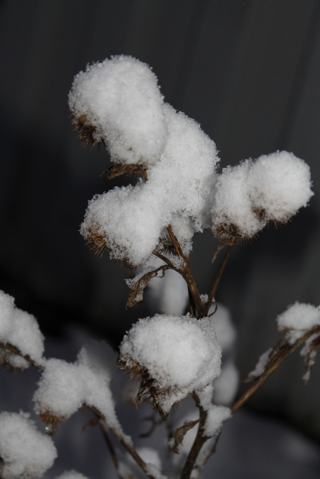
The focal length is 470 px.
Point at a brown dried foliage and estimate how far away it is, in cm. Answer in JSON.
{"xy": [125, 171], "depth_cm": 14.1}
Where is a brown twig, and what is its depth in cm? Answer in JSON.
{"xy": [187, 273], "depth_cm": 16.9}
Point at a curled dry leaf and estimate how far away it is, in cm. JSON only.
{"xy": [142, 285], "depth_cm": 16.3}
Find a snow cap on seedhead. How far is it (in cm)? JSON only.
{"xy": [120, 109], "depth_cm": 13.9}
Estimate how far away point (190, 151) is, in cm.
16.6
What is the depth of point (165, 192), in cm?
16.2
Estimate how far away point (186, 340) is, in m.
0.146
